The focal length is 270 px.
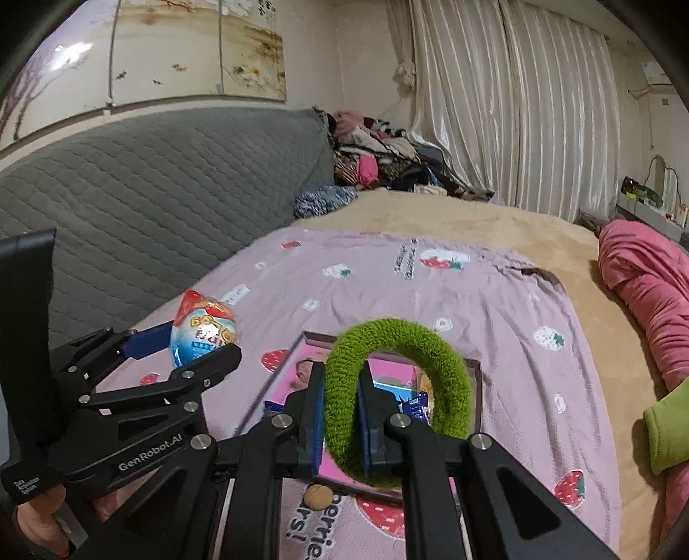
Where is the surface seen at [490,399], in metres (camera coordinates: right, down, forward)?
(0.221, 0.147, 0.329)

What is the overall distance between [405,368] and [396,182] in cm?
155.2

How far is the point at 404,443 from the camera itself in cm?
6.7

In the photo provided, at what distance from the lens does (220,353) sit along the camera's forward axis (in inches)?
5.95

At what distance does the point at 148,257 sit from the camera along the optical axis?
0.60 m

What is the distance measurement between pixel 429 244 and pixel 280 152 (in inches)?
33.41

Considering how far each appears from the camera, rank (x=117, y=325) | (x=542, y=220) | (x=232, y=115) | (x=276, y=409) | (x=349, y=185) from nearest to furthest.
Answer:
(x=276, y=409) < (x=117, y=325) < (x=232, y=115) < (x=542, y=220) < (x=349, y=185)

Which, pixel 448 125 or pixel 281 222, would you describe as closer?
pixel 281 222

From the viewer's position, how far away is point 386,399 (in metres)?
0.09

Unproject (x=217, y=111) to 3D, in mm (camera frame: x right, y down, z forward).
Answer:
(-517, -784, 798)

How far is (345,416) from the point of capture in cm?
9.2

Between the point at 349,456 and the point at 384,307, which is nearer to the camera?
the point at 349,456

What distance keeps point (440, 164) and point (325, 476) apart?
7.438ft

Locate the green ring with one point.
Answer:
[396, 388]

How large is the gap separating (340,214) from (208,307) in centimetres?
109.2

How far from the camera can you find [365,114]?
210.9 cm

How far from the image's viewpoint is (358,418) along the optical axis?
0.09m

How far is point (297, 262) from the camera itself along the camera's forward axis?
73.1 centimetres
